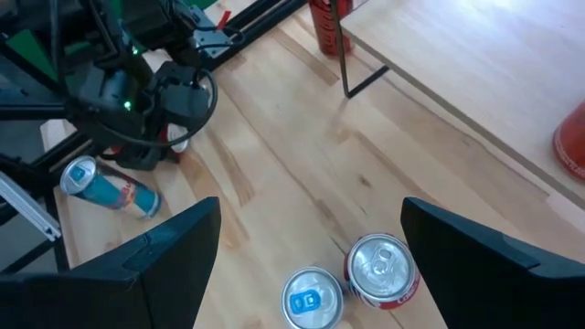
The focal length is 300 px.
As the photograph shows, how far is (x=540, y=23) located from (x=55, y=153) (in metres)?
0.768

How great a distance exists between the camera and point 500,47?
0.926ft

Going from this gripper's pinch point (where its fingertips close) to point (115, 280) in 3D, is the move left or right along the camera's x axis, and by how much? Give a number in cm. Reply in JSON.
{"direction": "left", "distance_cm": 4.3}

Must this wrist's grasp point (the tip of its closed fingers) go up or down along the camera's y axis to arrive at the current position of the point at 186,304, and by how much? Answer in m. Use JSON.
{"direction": "down", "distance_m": 0.019}

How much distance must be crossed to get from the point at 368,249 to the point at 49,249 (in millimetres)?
550

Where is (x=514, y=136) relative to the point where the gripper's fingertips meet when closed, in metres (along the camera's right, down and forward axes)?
(0.173, -0.041, 0.135)

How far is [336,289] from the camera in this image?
244 mm

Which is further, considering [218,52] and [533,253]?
[218,52]

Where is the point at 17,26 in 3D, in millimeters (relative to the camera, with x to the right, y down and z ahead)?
(-272, -136, 295)

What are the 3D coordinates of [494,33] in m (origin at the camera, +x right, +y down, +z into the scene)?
(0.199, -0.128, 0.291)

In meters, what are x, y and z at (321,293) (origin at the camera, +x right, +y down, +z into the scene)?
(0.024, 0.107, 0.244)

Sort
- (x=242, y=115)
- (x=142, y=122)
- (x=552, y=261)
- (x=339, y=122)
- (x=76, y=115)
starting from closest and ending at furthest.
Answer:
(x=552, y=261)
(x=76, y=115)
(x=142, y=122)
(x=339, y=122)
(x=242, y=115)

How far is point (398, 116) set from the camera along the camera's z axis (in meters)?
0.443

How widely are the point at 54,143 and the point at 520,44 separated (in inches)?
30.98

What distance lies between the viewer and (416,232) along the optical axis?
0.321 ft

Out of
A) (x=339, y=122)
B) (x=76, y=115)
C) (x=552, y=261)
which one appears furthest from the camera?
(x=339, y=122)

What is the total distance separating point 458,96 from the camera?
0.896 feet

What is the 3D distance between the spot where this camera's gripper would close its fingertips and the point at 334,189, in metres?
0.315

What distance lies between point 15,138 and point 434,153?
751 mm

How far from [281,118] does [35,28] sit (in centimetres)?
31.7

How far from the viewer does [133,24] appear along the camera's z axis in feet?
1.480

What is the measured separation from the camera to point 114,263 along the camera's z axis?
0.201ft

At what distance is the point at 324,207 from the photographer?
1.353 ft

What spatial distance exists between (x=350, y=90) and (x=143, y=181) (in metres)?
0.385

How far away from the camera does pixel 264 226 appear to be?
42.4 cm

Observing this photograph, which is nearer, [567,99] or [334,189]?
[567,99]

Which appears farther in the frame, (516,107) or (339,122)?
(339,122)
